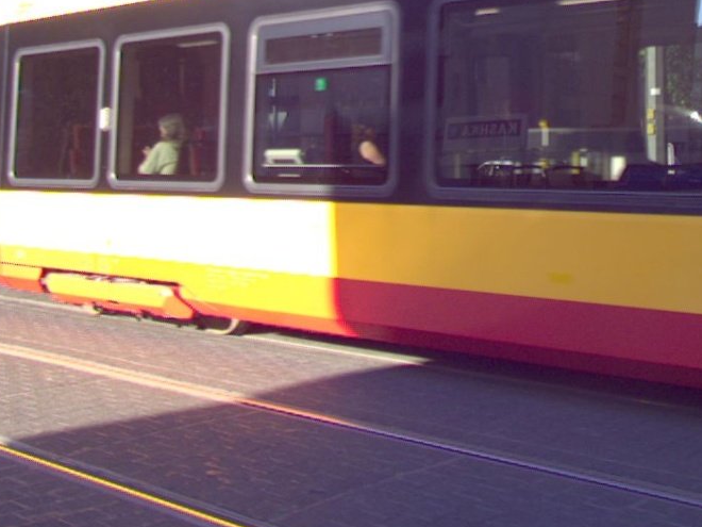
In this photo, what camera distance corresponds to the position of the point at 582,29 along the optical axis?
6.95 meters

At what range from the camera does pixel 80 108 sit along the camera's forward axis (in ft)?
33.3

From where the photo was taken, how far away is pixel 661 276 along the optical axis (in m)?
5.66

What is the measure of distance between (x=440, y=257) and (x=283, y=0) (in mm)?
2299

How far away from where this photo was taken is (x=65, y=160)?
32.6 ft

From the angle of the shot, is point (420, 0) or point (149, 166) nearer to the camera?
point (420, 0)

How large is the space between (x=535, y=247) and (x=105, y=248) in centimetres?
449

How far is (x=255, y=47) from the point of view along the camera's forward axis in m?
11.3

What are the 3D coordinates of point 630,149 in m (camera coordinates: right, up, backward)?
(2.09, 0.82, -7.73)

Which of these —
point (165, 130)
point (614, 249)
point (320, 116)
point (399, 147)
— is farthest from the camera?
point (399, 147)

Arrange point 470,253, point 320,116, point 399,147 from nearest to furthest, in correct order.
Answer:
point 470,253, point 320,116, point 399,147

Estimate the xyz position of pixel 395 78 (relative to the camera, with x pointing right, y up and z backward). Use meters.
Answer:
(0.34, 1.37, -8.01)

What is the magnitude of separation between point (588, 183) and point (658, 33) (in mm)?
2710

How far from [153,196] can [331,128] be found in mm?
2003

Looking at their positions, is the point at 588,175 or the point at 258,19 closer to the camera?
the point at 588,175

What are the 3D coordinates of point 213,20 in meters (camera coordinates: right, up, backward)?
(-1.06, 1.84, -8.22)

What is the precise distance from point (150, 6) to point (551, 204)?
430 cm

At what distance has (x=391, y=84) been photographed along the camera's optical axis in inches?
313

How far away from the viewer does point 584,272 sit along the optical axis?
595 cm

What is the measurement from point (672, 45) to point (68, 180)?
17.6 ft

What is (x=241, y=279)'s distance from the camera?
26.4 ft

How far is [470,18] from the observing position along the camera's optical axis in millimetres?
7574

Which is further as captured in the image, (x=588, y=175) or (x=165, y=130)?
(x=165, y=130)
